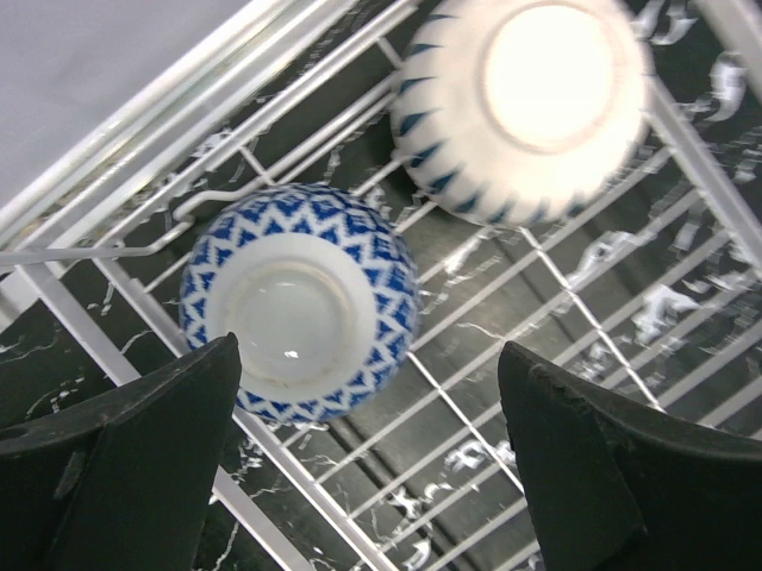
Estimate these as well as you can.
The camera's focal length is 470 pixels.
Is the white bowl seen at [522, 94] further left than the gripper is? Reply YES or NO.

NO

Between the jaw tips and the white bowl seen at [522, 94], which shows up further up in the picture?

The white bowl seen at [522, 94]

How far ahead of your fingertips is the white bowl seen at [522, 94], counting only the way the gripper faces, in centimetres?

About 8.7 cm

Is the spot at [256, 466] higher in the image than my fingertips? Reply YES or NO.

NO

